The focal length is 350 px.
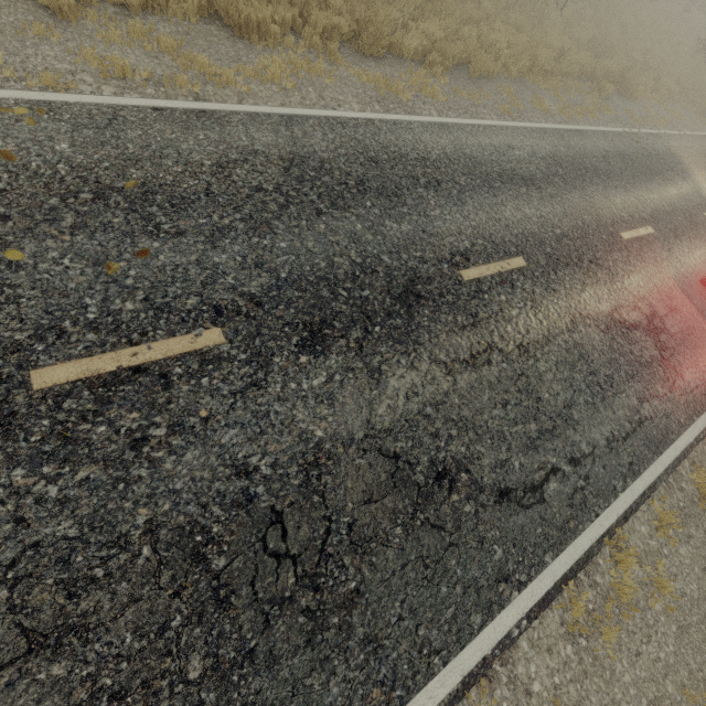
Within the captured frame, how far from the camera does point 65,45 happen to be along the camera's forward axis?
4.82 metres

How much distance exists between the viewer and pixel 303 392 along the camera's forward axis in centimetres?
358

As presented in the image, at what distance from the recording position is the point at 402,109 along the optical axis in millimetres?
7129

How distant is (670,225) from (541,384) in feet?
24.5

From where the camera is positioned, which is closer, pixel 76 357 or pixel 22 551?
pixel 22 551

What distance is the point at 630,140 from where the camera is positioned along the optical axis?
10.8m

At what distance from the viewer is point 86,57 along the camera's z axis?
4.80 metres

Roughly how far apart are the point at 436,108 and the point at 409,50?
1.73 meters

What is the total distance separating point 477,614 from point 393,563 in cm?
99

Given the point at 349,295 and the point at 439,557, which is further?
the point at 349,295

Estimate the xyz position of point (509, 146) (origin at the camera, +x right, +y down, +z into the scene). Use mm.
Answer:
(3411, -4520, 7715)

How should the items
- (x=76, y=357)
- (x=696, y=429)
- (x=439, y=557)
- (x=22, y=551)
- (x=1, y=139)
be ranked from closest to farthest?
(x=22, y=551)
(x=76, y=357)
(x=439, y=557)
(x=1, y=139)
(x=696, y=429)

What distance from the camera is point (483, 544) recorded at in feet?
11.9

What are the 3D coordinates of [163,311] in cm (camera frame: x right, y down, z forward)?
(-184, -40, 343)

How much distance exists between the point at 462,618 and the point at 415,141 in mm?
7104

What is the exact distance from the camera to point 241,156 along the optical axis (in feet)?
15.6

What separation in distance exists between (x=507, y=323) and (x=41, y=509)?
5.39 metres

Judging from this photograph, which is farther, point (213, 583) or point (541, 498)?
point (541, 498)

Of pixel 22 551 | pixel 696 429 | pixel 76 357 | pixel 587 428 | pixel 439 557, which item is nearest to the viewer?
pixel 22 551

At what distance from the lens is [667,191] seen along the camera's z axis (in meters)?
9.77

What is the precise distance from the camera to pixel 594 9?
58.1ft

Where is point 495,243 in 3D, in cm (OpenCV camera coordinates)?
(237, -182, 585)

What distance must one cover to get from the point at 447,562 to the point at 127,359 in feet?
11.6
